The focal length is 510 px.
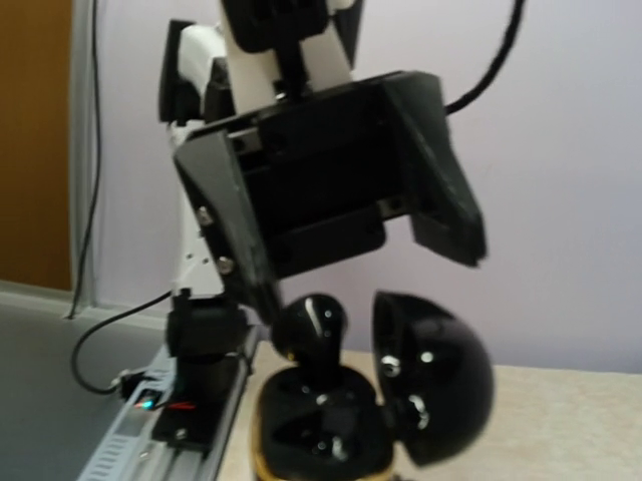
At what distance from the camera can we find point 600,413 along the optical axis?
0.655 m

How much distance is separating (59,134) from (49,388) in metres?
0.597

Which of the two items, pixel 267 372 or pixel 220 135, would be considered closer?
pixel 220 135

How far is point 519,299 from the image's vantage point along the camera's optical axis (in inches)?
31.54

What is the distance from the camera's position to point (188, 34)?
1.606ft

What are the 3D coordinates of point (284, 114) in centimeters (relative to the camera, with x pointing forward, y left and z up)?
(18.4, 1.2, 4.6)

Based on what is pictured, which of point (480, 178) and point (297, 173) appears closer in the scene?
point (297, 173)

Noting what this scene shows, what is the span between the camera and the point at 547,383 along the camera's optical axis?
2.396ft

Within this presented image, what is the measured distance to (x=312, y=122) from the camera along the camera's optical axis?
0.613ft

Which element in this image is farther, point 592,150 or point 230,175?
point 592,150

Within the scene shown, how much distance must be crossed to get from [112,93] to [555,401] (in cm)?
79.7

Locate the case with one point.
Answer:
(321, 431)

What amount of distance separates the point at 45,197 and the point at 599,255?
108.5 centimetres

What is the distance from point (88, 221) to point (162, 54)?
10.90 inches

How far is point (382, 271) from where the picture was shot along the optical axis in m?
0.792

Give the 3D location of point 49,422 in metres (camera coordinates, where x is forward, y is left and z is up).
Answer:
(0.526, 0.304, -0.207)

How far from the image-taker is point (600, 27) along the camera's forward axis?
67.2 cm

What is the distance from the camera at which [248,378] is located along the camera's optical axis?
67.9 cm
